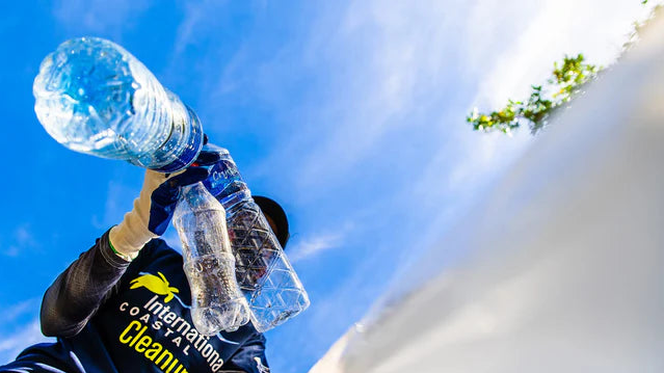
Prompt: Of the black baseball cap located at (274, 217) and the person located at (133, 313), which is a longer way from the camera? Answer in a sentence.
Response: The more distant is the black baseball cap.

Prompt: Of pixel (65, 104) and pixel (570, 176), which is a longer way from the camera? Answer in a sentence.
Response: The more distant is pixel (65, 104).

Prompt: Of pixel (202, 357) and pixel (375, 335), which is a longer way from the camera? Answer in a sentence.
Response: The more distant is pixel (202, 357).

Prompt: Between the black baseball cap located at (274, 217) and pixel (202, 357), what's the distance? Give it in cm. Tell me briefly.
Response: Looks like 37.3 cm.

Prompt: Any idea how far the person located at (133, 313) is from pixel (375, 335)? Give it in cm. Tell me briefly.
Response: About 62.3 cm.

